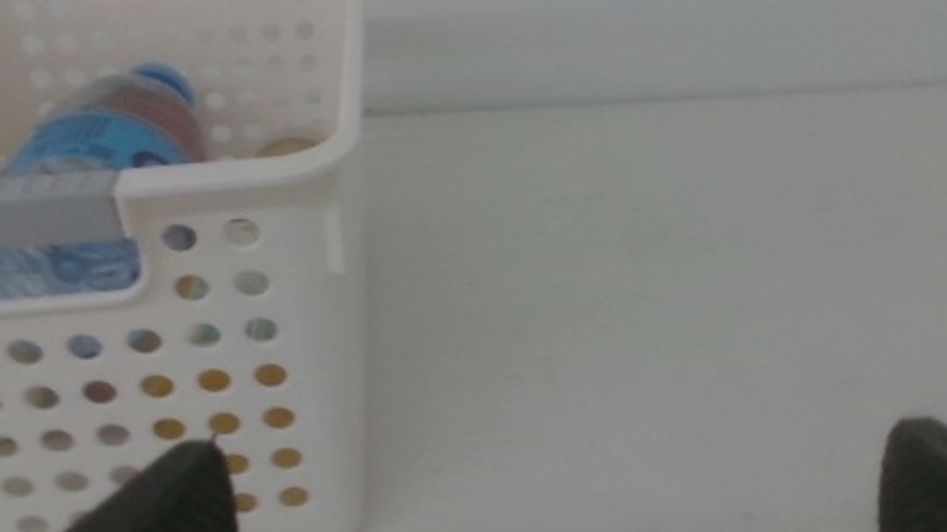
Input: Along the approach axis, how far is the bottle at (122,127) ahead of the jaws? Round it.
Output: 28 cm.
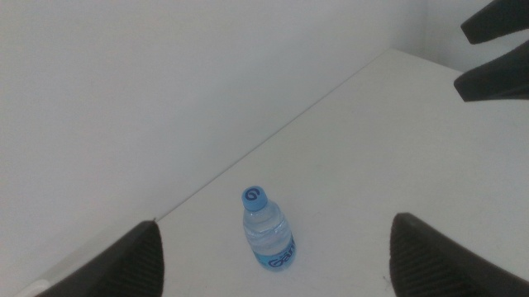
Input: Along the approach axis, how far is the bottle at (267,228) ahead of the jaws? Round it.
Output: 32 cm.
